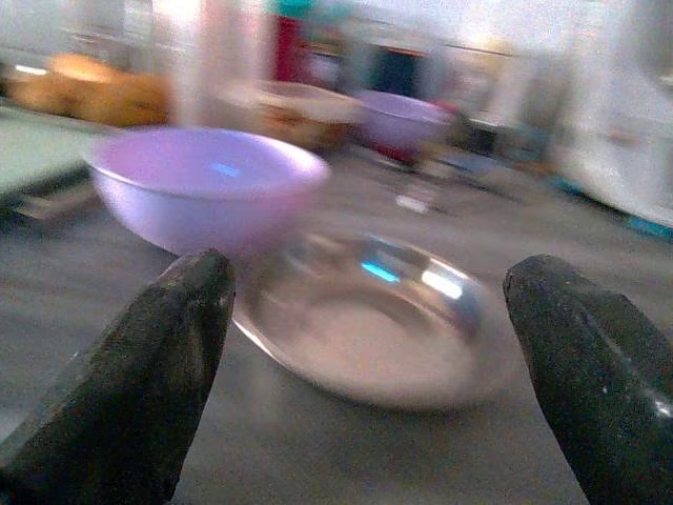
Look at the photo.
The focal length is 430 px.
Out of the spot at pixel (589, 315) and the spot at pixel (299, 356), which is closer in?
The spot at pixel (589, 315).

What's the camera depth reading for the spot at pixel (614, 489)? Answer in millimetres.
63 millimetres.

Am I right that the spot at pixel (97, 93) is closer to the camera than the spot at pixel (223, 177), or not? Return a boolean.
False

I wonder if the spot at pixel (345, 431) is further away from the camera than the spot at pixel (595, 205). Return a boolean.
False

